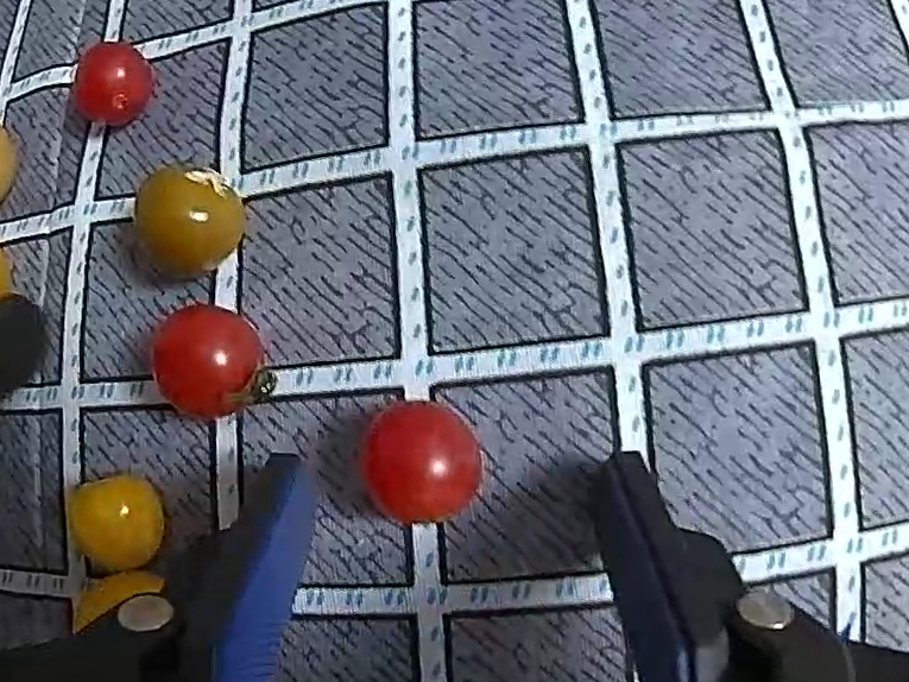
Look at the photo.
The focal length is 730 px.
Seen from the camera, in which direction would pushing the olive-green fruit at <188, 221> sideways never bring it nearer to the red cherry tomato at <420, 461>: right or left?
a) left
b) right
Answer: a
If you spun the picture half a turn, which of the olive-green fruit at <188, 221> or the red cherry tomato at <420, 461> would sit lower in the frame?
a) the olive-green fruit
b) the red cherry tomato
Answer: a
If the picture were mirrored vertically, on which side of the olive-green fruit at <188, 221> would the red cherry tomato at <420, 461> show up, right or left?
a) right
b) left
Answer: a
